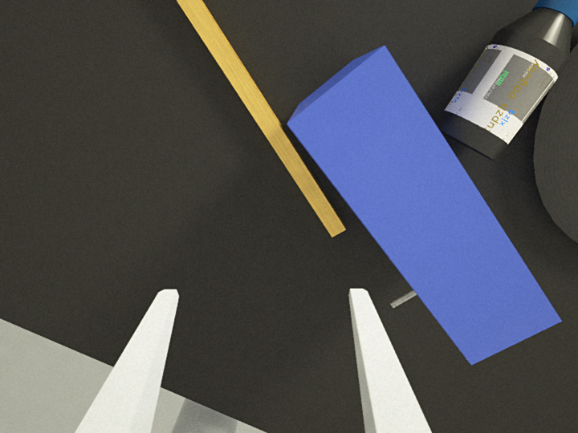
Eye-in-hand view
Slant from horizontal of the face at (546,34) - 35 degrees
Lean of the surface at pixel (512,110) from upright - 81 degrees
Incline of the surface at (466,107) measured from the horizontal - 53 degrees
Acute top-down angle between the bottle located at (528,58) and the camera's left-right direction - 62 degrees
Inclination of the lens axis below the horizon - 69 degrees
